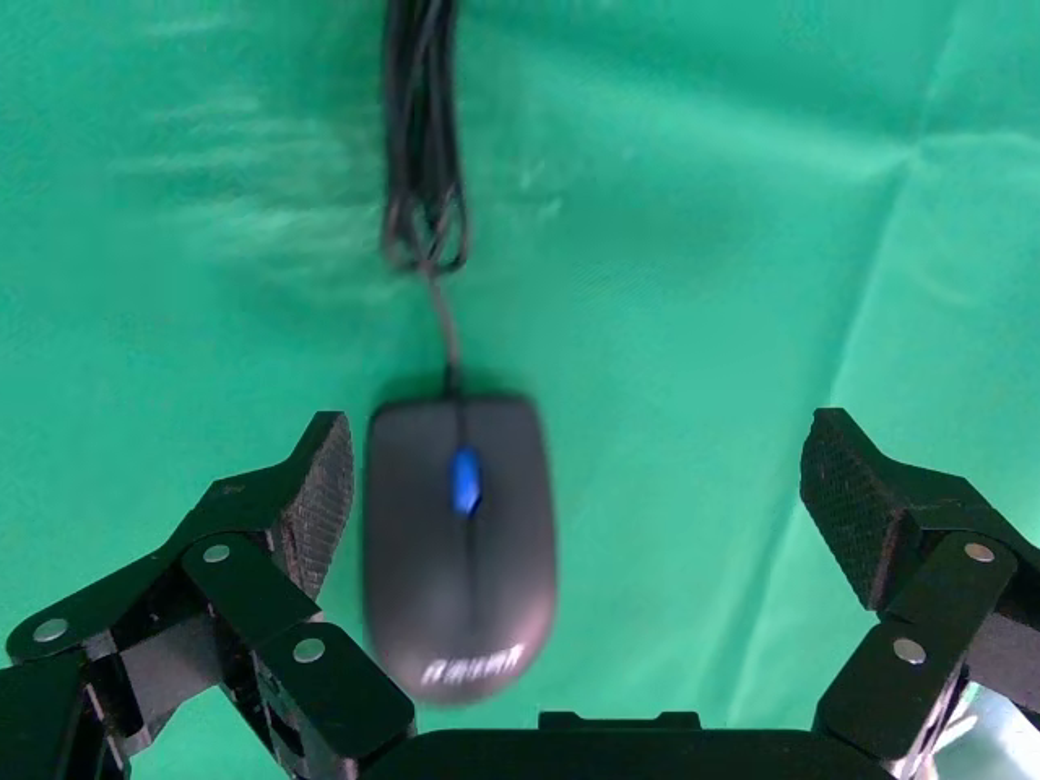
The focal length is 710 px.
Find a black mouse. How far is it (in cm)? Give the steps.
Pixel: (457, 472)
Edge pixels: (364, 554), (554, 546)
Size in pixels = sqrt((554 - 364)^2 + (554 - 546)^2) = 190 px
Actual size ≈ 5.4 cm
Depth = focal length * actual size / size in pixels = 710 * 5.4 / 190 = 20.2 cm
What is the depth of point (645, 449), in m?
0.221
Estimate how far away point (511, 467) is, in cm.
19.6
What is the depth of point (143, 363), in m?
0.168
